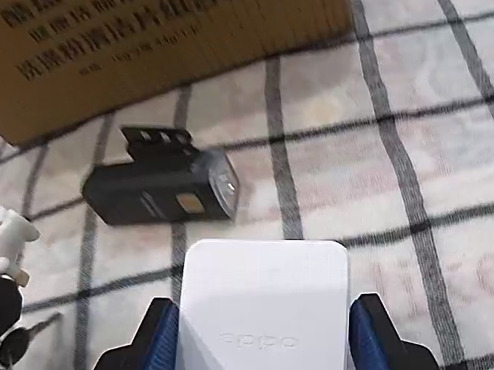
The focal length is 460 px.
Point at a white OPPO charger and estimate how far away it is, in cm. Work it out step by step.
Position in the image: (265, 332)
Edges: (177, 333), (349, 350)
Size in the image = √((349 − 177)² + (350 − 333)²) = 173 px
Real size ≈ 4.1 cm
Distance from the camera = focal length × real size ÷ size in the image = 460 × 4.1 ÷ 173 = 10.9 cm
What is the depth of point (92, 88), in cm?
24.1
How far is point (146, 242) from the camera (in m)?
0.208
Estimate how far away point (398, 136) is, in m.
0.195
